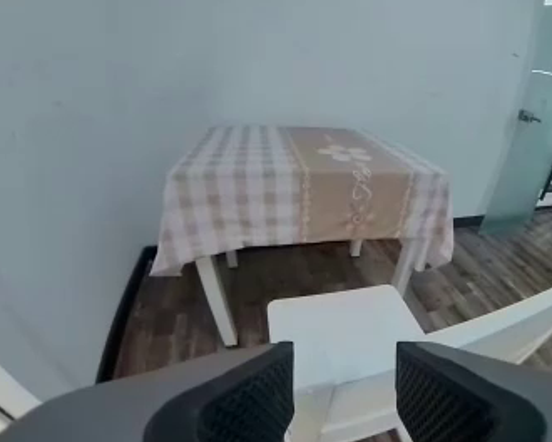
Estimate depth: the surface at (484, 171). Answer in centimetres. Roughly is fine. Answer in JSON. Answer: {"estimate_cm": 144}
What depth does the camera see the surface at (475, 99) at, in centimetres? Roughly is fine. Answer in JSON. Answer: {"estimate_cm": 117}
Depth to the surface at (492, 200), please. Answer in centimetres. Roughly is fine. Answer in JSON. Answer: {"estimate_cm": 145}
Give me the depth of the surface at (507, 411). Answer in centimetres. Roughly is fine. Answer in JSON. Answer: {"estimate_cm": 3}
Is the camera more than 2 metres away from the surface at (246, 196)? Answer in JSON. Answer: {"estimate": false}
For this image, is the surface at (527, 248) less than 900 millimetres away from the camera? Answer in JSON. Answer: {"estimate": false}
